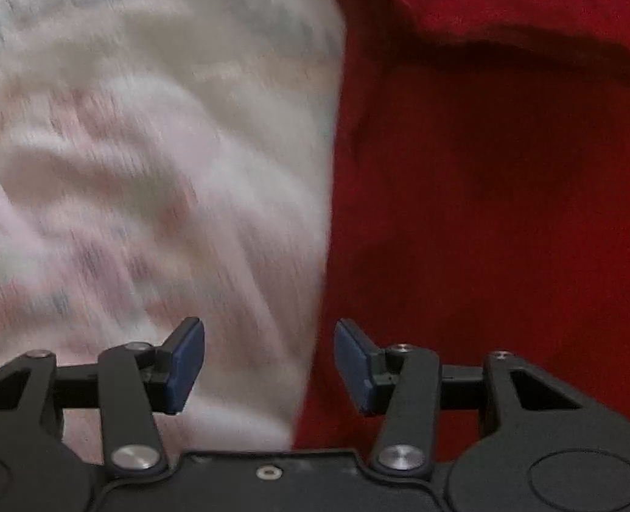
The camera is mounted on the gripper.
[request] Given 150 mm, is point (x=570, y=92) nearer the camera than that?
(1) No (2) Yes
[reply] (1)
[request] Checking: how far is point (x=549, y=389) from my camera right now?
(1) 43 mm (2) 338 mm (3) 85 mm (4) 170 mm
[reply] (3)
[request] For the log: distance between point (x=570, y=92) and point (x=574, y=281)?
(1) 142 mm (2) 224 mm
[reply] (1)
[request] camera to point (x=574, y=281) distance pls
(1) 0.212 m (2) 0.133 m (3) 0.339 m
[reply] (1)
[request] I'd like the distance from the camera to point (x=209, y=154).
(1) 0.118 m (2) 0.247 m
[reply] (2)
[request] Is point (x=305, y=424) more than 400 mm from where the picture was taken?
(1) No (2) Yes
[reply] (1)
